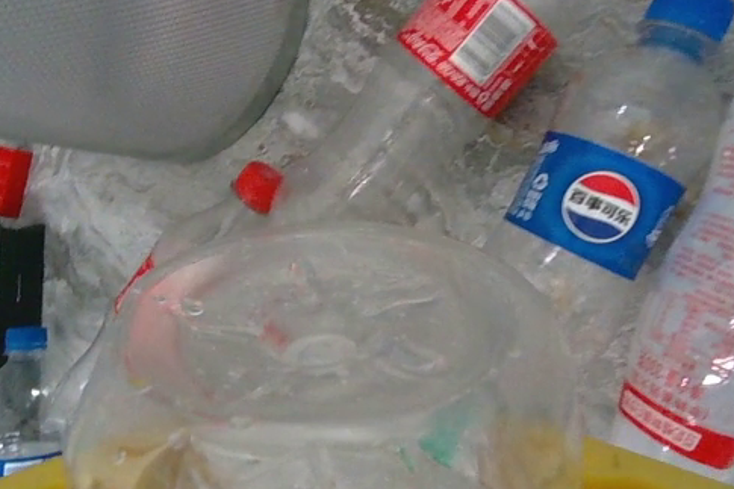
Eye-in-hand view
**From the camera's view, which of the two is not the leftmost: the red cap near (256,183) or the blue-labelled bottle near (636,123)?
1) the red cap
2) the blue-labelled bottle**
2) the blue-labelled bottle

**If the two objects switched spots, which would shift left in the camera's view, the red cap near (256,183) or the blue-labelled bottle near (636,123)?
1) the red cap
2) the blue-labelled bottle**
2) the blue-labelled bottle

**If something moved straight from the lens to each object at the same pace, which trip, to the red cap near (256,183) or the blue-labelled bottle near (636,123), would be quicker?
1) the blue-labelled bottle
2) the red cap**
1) the blue-labelled bottle

**If a ripple spread out evenly in all directions from the camera, which object would it pass first, the red cap near (256,183) or the blue-labelled bottle near (636,123)?
1) the blue-labelled bottle
2) the red cap**
1) the blue-labelled bottle

